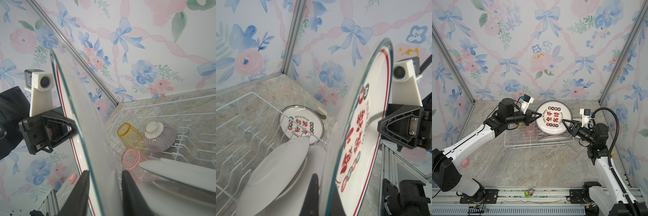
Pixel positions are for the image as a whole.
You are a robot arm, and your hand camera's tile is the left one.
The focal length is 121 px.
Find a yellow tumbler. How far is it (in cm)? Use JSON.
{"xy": [129, 135], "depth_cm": 44.4}
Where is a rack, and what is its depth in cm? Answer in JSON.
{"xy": [203, 112], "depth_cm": 41.7}
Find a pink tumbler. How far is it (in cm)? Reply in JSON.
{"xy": [130, 158], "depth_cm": 35.3}
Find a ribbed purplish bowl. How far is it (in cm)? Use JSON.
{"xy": [159, 137], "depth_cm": 39.1}
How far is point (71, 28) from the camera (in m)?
0.737
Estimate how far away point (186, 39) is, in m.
0.421
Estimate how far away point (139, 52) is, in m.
0.571
